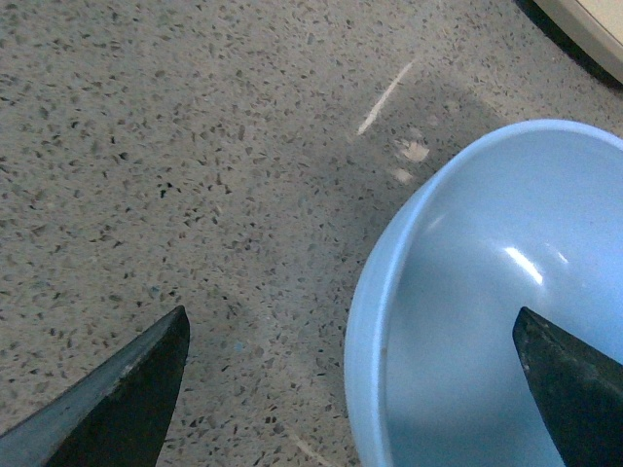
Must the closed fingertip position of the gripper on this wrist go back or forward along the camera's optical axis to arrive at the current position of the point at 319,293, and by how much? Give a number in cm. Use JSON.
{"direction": "forward", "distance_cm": 3.1}

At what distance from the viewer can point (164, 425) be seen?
0.087 metres

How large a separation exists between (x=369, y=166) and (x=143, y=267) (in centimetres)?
8.7

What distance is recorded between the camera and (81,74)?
11.9 cm

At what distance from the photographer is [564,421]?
0.083 metres

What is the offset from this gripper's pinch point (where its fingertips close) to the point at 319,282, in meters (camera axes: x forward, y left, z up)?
(0.031, 0.006, 0.007)

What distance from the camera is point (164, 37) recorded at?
5.13 inches

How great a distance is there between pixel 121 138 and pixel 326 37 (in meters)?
0.088

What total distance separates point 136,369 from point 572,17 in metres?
0.224

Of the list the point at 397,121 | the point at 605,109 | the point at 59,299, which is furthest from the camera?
the point at 605,109

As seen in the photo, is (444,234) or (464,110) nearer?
(444,234)

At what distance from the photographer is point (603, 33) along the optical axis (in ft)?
0.577

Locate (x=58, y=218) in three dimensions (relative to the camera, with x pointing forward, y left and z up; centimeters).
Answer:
(10.9, 7.2, 0.6)

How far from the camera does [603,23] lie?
17.2cm

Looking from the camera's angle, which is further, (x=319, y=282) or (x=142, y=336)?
(x=319, y=282)

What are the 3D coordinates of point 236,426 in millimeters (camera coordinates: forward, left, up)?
(115, 22, -56)

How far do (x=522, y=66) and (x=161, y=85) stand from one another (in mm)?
172

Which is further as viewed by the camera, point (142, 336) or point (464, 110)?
point (464, 110)

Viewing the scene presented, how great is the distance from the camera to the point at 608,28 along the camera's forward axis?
0.568ft

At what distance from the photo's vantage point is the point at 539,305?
15.2cm

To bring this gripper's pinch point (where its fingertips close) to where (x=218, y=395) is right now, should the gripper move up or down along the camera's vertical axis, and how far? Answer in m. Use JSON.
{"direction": "down", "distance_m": 0.025}

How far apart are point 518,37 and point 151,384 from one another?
0.735 feet

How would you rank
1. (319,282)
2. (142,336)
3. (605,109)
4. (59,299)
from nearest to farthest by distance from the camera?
(142,336)
(59,299)
(319,282)
(605,109)

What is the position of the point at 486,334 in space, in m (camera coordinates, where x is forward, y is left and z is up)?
(0.149, -0.068, -0.037)

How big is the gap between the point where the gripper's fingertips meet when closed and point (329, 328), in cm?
3.1

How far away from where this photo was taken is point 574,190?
12.7 cm

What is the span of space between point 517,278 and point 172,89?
145 millimetres
